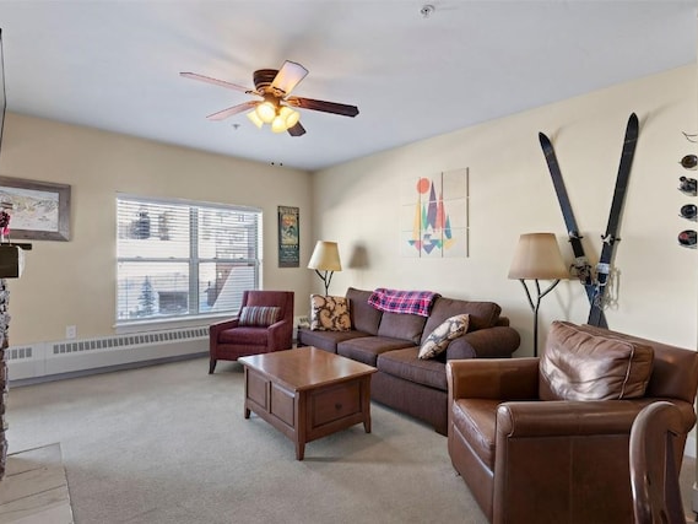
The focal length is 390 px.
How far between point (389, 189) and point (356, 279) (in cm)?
126

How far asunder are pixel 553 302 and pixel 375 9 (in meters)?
2.58

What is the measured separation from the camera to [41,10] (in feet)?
6.95

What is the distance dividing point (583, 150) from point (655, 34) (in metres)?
0.92

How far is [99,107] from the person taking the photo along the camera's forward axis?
342cm

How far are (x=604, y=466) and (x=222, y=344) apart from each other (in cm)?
347

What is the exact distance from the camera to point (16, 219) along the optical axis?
360cm

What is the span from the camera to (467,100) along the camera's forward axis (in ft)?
10.5

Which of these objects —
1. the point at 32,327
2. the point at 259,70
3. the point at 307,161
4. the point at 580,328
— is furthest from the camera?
the point at 307,161

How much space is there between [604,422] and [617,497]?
30 centimetres

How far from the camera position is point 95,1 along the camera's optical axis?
2.04 metres

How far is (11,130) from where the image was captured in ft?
11.8

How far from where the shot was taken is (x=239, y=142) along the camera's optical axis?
4398mm

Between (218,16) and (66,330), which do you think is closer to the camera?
(218,16)

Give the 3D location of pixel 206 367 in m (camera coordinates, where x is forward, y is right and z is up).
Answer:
(4.28, -1.57, -1.17)

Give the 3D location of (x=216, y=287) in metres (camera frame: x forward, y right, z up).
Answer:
(5.04, -1.72, -0.34)

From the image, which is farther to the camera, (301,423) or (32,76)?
(32,76)

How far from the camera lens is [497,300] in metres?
3.60

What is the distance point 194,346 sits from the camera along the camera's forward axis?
4651 mm

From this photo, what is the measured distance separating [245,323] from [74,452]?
6.84 feet

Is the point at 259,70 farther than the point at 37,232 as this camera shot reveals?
No

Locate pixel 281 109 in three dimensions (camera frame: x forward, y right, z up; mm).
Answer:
(2623, -456, 1031)

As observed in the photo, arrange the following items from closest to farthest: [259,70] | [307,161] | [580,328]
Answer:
[580,328], [259,70], [307,161]
